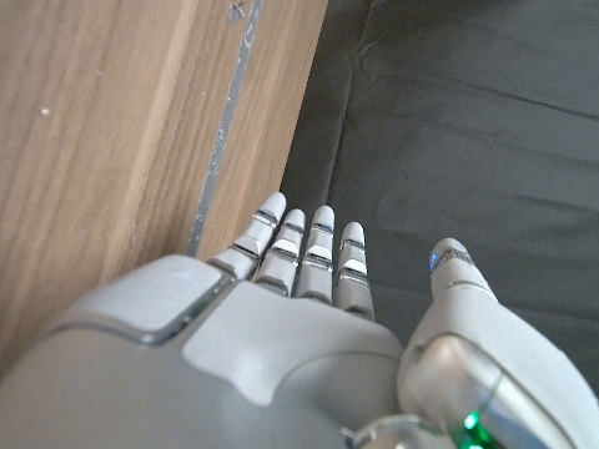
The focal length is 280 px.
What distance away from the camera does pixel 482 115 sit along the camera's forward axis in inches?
18.70

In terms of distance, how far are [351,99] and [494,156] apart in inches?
11.21

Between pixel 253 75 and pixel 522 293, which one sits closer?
pixel 253 75

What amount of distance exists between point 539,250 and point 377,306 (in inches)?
12.85

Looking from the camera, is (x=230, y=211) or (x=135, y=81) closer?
(x=135, y=81)

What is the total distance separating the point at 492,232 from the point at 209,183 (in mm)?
488

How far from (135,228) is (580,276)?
27.36 inches

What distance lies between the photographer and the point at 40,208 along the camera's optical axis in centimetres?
11.8

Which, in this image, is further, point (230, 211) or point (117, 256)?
point (230, 211)

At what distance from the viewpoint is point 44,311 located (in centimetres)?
12.9

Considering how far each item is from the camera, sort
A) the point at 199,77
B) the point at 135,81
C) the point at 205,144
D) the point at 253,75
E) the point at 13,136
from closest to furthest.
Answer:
the point at 13,136 < the point at 135,81 < the point at 199,77 < the point at 205,144 < the point at 253,75

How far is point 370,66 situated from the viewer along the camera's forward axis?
19.84 inches

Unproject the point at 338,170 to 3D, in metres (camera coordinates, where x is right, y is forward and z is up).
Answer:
(0.074, 0.497, 0.090)

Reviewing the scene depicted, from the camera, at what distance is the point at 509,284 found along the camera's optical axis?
0.463 meters

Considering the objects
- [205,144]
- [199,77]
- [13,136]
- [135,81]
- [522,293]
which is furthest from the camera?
[522,293]

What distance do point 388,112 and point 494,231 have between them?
0.284 metres

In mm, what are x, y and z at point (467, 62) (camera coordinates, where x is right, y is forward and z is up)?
(314, 484, 279)

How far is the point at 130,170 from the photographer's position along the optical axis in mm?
155

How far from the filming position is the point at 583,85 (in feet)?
1.504

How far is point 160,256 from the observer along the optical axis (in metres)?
0.200

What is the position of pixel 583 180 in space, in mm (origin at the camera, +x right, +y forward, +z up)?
(542, 453, 79)

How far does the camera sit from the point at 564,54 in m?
0.465

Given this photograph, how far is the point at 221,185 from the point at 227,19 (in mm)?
115
